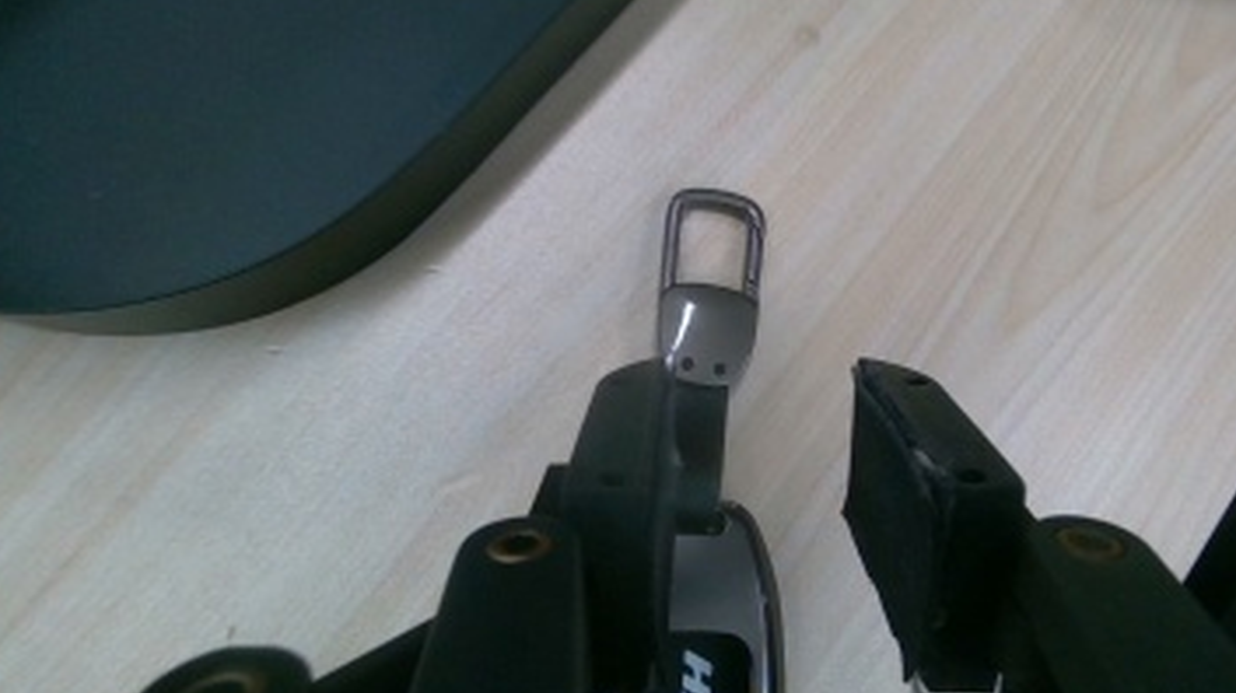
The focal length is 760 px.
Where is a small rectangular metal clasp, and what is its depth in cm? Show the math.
Pixel: (712, 260)
Opposite edges: (664, 282), (758, 290)
Size in the image = √((758 - 664)² + (290 - 282)²) = 94 px
Physical size ≈ 2.0 cm
Depth = focal length × physical size / size in the image = 760 × 2.0 / 94 = 16.2 cm
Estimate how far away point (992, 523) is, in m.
0.075
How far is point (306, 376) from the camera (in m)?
0.148
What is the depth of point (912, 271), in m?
0.174
